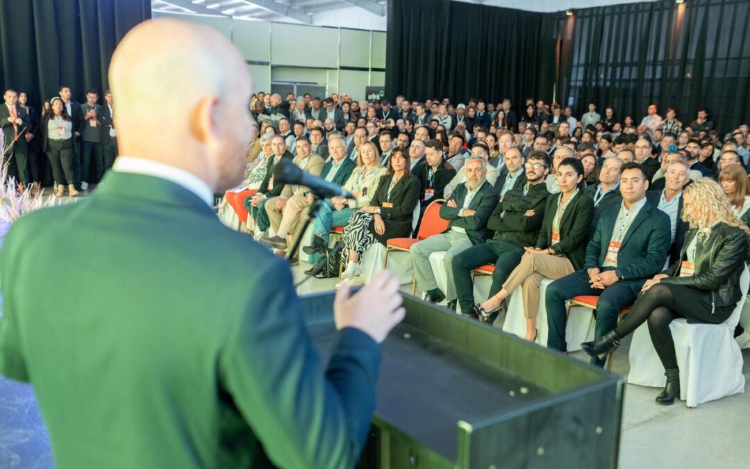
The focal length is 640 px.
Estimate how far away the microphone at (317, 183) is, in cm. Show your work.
Edge pixels: (273, 169), (352, 195)
Actual size across the view ≈ 13.1 cm
Size in pixels = √((352 − 273)² + (195 − 169)²) = 83 px
Depth = focal length × actual size ÷ size in pixels = 640 × 13.1 ÷ 83 = 101.0 cm
